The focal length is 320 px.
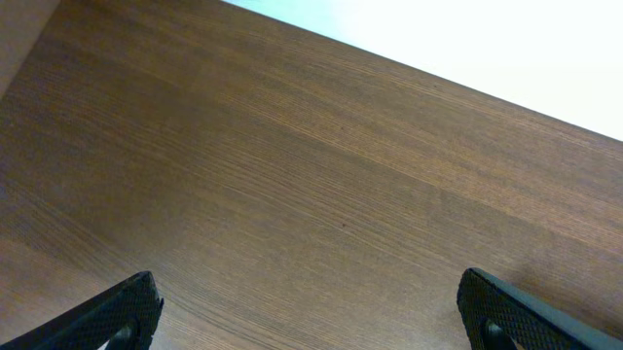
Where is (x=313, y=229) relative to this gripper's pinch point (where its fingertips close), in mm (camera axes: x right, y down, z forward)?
(2, 36, 310)

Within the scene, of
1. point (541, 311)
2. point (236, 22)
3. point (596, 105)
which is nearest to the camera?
point (541, 311)

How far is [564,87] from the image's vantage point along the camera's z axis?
371mm

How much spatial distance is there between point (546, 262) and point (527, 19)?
0.29 meters

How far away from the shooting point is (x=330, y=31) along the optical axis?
0.45m

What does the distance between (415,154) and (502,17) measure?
0.579 feet

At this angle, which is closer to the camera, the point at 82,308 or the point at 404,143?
the point at 82,308

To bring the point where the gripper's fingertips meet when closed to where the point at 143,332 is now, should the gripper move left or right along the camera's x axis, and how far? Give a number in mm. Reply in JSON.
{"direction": "left", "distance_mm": 46}

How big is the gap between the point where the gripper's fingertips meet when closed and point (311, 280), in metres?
0.31

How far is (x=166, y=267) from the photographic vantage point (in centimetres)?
40.1

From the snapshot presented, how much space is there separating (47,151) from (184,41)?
9.66 inches

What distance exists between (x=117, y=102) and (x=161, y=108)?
6.5 centimetres

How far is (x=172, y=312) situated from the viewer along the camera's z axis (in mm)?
391

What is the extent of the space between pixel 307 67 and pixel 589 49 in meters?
0.32

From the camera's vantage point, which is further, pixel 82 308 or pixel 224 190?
pixel 224 190

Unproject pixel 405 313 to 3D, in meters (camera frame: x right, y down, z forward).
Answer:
(0.113, 0.168, 0.384)

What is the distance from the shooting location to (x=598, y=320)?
1.236 feet

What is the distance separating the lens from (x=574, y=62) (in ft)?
1.09

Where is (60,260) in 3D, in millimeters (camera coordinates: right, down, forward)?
(-328, 110, 407)

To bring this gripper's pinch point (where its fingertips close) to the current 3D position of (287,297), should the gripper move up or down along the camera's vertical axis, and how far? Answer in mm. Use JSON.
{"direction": "down", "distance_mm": 117}

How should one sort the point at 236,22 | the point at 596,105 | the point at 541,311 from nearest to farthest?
the point at 541,311
the point at 596,105
the point at 236,22

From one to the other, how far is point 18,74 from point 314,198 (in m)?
0.47

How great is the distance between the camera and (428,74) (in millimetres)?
441

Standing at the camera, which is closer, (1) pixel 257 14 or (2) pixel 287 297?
(2) pixel 287 297

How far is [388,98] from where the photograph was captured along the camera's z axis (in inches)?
17.16

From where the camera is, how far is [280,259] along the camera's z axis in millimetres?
400

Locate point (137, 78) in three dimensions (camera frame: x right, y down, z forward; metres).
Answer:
(-0.252, -0.141, 0.452)
